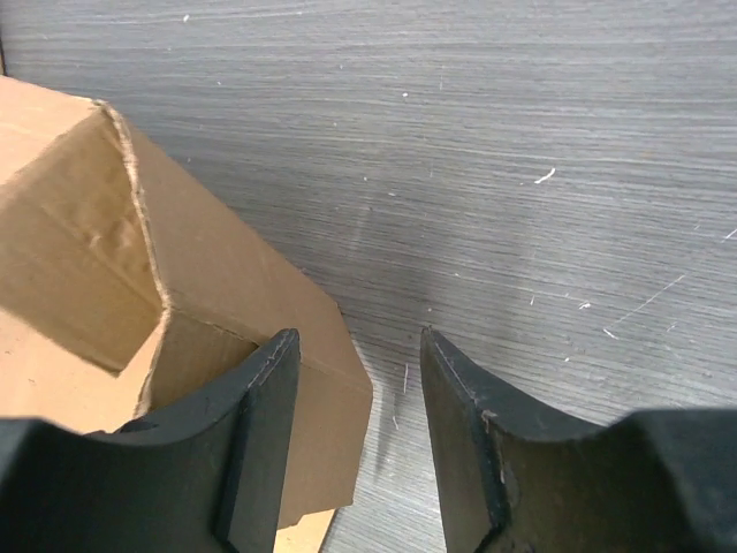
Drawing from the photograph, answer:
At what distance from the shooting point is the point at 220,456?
7.1 cm

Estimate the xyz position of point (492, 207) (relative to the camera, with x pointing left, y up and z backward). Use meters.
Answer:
(-0.073, 0.041, -0.254)

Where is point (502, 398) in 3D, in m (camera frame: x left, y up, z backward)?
(-0.027, -0.022, -0.087)

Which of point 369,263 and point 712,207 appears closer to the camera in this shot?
point 712,207

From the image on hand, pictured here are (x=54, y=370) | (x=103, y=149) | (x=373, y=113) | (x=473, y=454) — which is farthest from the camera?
(x=54, y=370)

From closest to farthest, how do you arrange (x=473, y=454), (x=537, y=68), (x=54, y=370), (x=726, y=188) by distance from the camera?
(x=473, y=454) → (x=726, y=188) → (x=537, y=68) → (x=54, y=370)

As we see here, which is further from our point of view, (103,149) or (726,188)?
(726,188)

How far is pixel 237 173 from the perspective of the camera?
1.072 ft

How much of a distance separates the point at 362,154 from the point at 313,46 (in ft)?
0.305

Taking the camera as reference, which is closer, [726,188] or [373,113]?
[726,188]

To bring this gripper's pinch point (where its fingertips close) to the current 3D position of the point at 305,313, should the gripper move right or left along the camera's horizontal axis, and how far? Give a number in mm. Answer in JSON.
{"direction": "left", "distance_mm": 24}

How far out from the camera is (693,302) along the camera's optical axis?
21.2cm

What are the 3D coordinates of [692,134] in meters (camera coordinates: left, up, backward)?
(-0.162, 0.072, -0.220)

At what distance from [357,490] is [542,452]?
0.243 metres

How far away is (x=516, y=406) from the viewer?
83mm

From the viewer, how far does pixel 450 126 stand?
10.57 inches

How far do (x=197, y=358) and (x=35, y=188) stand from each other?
6.1cm

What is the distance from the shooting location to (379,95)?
0.289 meters

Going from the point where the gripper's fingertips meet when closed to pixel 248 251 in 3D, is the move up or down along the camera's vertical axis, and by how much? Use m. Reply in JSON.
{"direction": "up", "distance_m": 0.030}

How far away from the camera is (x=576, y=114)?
0.793ft

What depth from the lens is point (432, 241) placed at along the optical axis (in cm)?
26.5

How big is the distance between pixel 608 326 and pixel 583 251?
0.040 m

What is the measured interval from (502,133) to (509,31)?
0.202 feet

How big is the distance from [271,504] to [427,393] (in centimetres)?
5.2

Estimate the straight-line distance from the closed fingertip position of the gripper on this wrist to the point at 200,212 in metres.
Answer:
0.068

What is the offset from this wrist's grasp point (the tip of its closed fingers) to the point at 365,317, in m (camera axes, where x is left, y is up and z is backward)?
(-0.004, -0.004, -0.126)

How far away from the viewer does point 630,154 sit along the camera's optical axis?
229 mm
